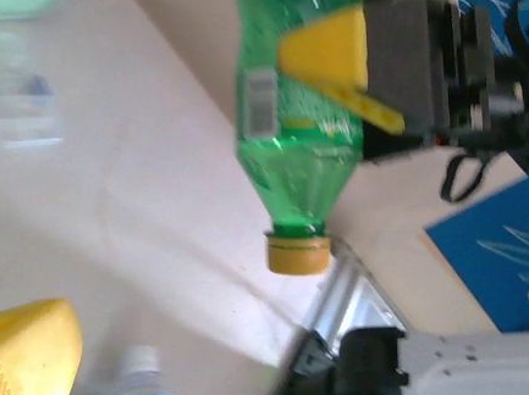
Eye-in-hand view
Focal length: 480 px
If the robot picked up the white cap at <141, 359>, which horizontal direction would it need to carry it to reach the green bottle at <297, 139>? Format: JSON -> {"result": "right"}
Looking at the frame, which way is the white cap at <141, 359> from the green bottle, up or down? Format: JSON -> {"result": "down"}
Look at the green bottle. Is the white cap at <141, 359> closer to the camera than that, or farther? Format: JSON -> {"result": "farther"}
